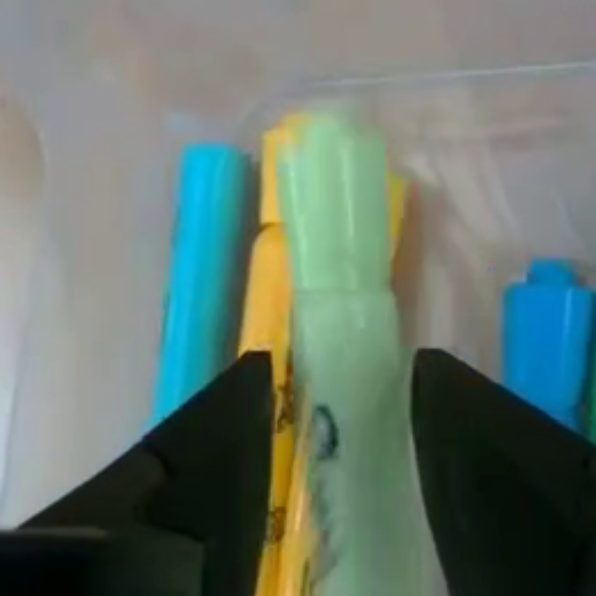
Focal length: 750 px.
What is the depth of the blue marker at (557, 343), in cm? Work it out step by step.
Physical span ≈ 1.5 cm
Opposite edges: (505, 338), (589, 347)
Span in pixels = sqrt((589 - 505)^2 + (347 - 338)^2) = 84 px
Distance = focal length * physical span / span in pixels = 750 * 1.5 / 84 = 13.4 cm
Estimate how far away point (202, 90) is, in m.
0.209
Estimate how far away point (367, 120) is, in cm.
19.0
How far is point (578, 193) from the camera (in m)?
0.163
